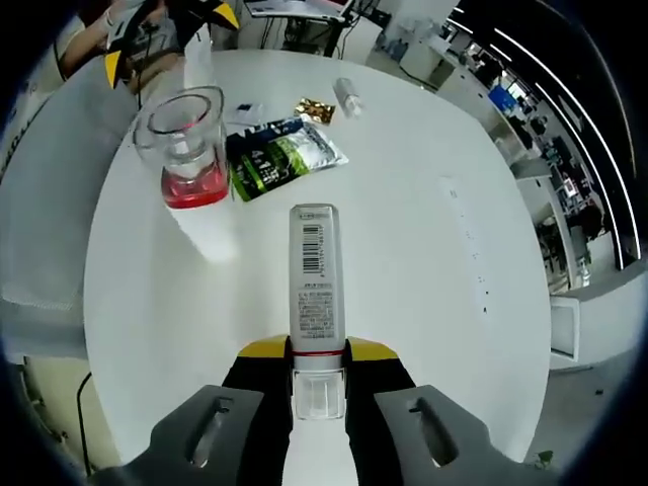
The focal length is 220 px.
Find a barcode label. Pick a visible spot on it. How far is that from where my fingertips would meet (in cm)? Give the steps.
Where the fingertips would meet: at (337, 331), depth ≈ 12.8 cm
Barcode label: at (311, 232), depth ≈ 11.7 cm
Ahead = object depth - fingertip depth = 11.7 - 12.8 = -1.1 cm
Right of the fingertips ≈ -1.6 cm
Down from the fingertips ≈ -6.2 cm
Distance = √(ahead² + right² + down²) = √((-1.1)² + (-1.6)² + (-6.2)²) = 6.5 cm
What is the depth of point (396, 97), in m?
0.442
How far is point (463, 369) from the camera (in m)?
0.235
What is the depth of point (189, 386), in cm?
14.8
